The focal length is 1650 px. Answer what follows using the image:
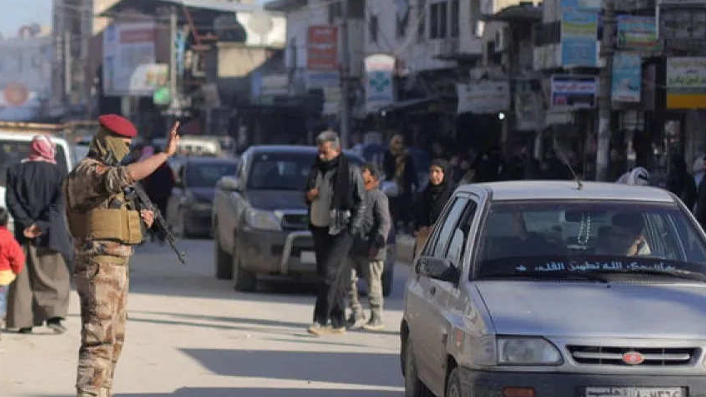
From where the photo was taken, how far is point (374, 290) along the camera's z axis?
16228mm

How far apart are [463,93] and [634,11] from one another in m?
6.55

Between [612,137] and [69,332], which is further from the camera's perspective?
[612,137]

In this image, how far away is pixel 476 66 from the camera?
4751 centimetres

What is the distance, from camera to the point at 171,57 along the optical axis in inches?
3075

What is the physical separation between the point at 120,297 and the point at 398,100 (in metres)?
41.6

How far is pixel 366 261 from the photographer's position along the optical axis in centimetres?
1620

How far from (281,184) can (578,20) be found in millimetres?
14381

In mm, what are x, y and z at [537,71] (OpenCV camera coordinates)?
(4513, -3095, 40195)

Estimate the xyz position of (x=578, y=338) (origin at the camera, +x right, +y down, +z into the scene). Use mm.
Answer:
(1078, 670, 7872)

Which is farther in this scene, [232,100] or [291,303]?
[232,100]

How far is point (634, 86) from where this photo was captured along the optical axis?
3219 cm

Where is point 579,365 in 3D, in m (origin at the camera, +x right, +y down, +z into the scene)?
(1.08, 0.80, 7.86)

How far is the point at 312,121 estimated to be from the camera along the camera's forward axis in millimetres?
66883

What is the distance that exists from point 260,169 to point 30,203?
19.3ft

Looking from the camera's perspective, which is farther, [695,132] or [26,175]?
[695,132]

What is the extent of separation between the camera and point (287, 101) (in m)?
65.4

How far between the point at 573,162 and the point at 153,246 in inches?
530

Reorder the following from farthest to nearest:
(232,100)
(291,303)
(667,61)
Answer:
(232,100) → (667,61) → (291,303)

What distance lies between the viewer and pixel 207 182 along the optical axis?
3261 cm

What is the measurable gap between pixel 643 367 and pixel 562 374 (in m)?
0.39

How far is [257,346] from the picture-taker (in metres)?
14.7

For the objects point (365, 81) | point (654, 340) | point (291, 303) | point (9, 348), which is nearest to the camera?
point (654, 340)
